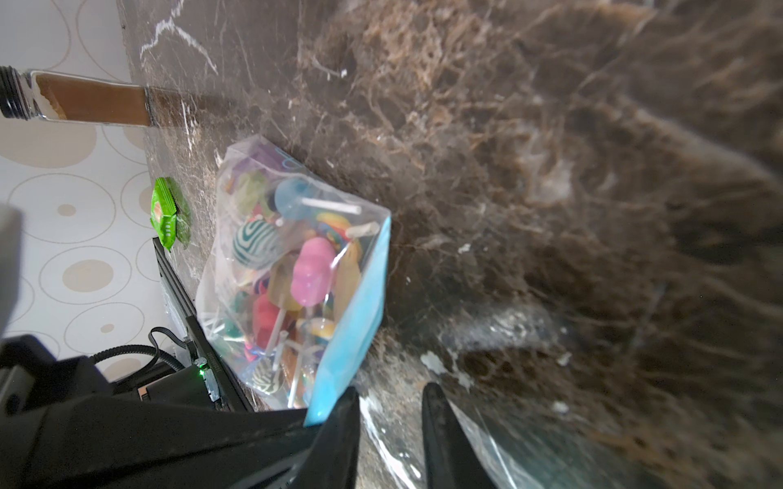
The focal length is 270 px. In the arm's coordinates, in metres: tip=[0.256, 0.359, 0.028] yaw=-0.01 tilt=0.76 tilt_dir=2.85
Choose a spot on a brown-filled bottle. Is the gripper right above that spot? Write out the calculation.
Brown-filled bottle: at (85, 99)
Spot straight below the gripper: (419, 373)
Offset right in the image ≈ -0.377 m
Offset up in the image ≈ 0.130 m
Image right, in the arm's axes = (cos(yaw), sin(yaw)) = (cos(-0.01), sin(-0.01)) = (1.000, -0.010)
Image up, in the arm's axes = (-sin(yaw), cos(yaw)) = (0.010, 1.000)
Move = offset right × image right + offset up × image up = -0.377 × (1.000, -0.010) + 0.130 × (0.010, 1.000) = (-0.376, 0.134) m
Goal = tip + move = (0.256, 0.359) + (-0.376, 0.134) = (-0.120, 0.493) m
Length of the move = √((-0.376)² + 0.134²) = 0.399 m
Lined up (within 0.02 m)? 0.399 ≥ 0.02, so no
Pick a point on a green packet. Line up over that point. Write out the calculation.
Green packet: at (167, 212)
Spot straight below the gripper: (419, 373)
Offset right in the image ≈ -0.362 m
Offset up in the image ≈ 0.019 m
Image right, in the arm's axes = (cos(yaw), sin(yaw)) = (cos(-0.01), sin(-0.01)) = (1.000, -0.010)
Image up, in the arm's axes = (-sin(yaw), cos(yaw)) = (0.010, 1.000)
Move = offset right × image right + offset up × image up = -0.362 × (1.000, -0.010) + 0.019 × (0.010, 1.000) = (-0.362, 0.023) m
Goal = tip + move = (0.256, 0.359) + (-0.362, 0.023) = (-0.106, 0.382) m
Length of the move = √((-0.362)² + 0.023²) = 0.363 m
Lined up already (within 0.02 m)? 0.363 ≥ 0.02, so no
